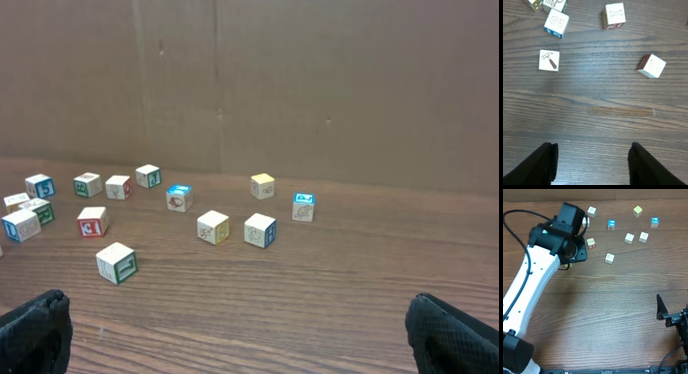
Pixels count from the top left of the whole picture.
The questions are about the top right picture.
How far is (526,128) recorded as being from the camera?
287 mm

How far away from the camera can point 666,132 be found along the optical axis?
13.11 inches

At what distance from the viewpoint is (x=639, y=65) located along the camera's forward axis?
1.008ft

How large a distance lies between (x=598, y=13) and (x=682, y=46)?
16.9cm

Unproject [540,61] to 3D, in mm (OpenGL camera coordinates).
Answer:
(-85, 49, -254)

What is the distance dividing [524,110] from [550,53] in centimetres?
11.1

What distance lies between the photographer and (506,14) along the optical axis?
26.6cm

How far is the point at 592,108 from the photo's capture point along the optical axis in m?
0.30

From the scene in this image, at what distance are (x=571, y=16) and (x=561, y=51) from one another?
0.06 meters

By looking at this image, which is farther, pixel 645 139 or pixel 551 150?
pixel 645 139

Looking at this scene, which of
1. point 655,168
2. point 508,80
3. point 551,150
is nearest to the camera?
point 655,168

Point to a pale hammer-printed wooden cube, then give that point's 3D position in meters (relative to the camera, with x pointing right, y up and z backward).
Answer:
[548, 61], at (-0.073, 0.049, -0.255)

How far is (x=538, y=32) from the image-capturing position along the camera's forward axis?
0.910 ft

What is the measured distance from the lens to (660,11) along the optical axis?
0.31m

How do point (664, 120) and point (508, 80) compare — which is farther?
point (664, 120)

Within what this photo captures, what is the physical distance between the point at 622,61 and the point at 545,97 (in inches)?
5.97

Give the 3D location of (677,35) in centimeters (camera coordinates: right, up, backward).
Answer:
(15.3, 10.7, -32.0)

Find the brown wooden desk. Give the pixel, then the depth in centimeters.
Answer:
(601,111), 30.7 centimeters

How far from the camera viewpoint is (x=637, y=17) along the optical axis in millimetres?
305
